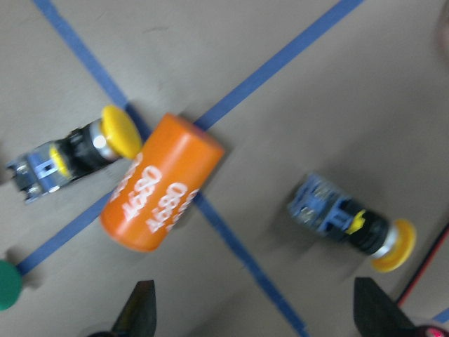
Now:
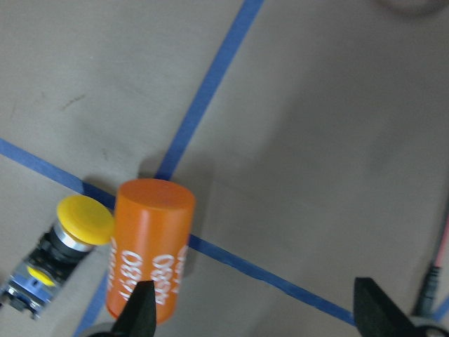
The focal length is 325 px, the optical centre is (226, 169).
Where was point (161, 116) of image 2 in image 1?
[224, 72]
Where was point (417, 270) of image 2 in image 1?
hidden
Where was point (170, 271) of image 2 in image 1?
[177, 202]
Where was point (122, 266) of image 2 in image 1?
[138, 180]
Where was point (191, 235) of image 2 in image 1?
[201, 191]
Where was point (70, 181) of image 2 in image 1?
[118, 97]
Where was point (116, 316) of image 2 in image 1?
[107, 227]
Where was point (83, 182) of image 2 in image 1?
[128, 103]
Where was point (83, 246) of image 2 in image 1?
[109, 153]
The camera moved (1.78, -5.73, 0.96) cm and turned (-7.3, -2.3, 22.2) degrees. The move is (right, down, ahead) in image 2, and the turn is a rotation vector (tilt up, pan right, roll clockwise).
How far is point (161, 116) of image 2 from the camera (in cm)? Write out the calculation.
Match in image 1: (224, 72)
Lens distortion: small
With the camera's turn undone = (224, 72) rotated by (7.3, 2.3, -22.2) degrees = (191, 32)
Parallax in y = 32 - 116 = -84 px
Pixels from centre = 32 - 169 = -137 px
Depth = (focal length × move down - pixels from centre × move ahead) / parallax = (325 × (-5.73) - (-137) × 0.96) / (-84) = (-1862.25 - (-131.52)) / (-84) = -1730.73 / (-84) = 20.6 cm
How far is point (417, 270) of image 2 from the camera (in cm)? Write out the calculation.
Match in image 1: hidden, so can't triangulate
Depth by eye ≈ 24.6 cm
